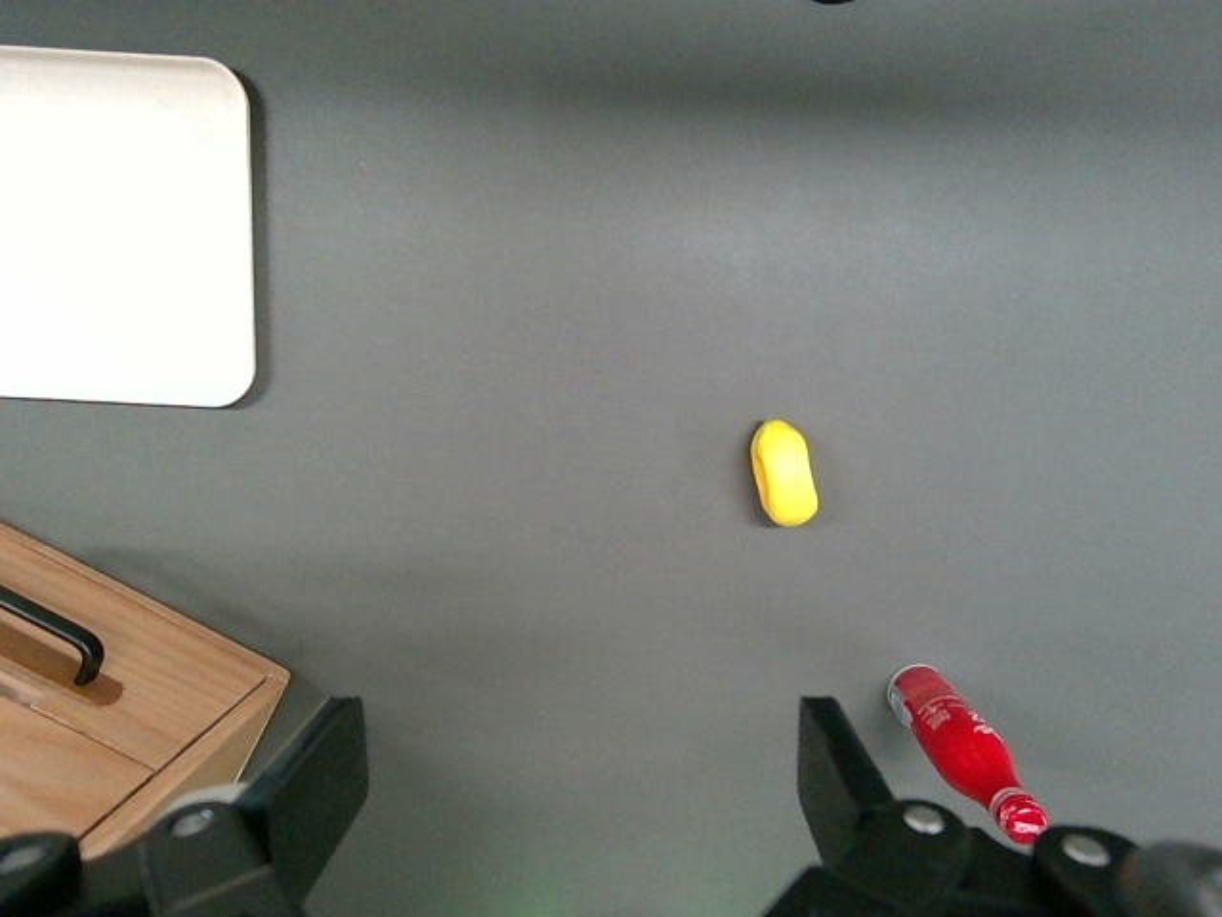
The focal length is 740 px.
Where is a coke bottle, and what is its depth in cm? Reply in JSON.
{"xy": [961, 749], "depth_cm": 51.8}
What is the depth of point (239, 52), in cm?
55.6
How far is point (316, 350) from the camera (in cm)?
59.1
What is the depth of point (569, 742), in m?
0.646
